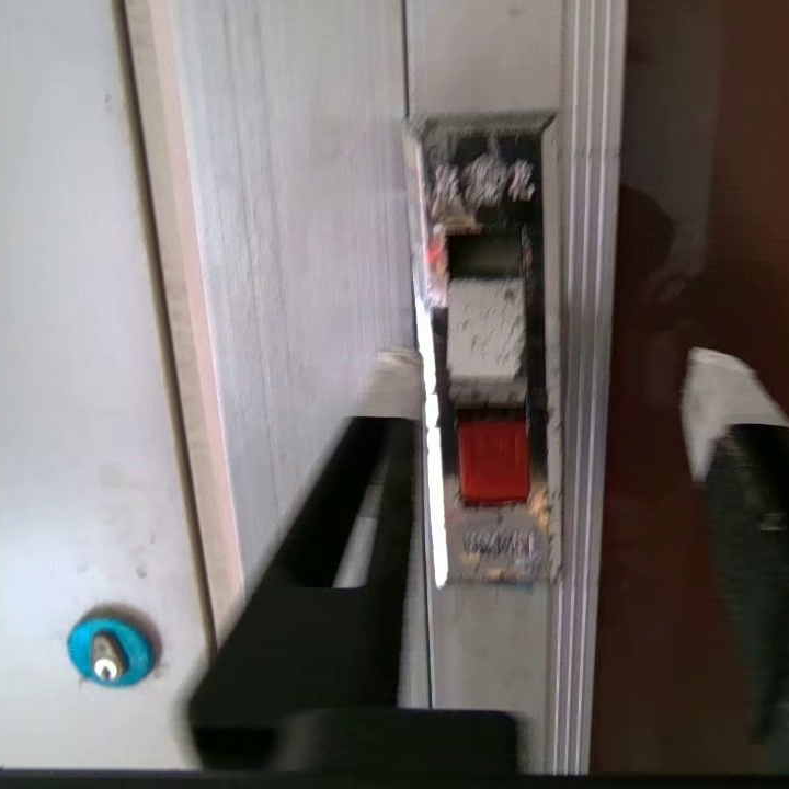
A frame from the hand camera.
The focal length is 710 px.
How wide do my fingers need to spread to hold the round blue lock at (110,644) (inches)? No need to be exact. About 2 inches.
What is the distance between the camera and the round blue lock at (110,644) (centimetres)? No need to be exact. About 41 centimetres.
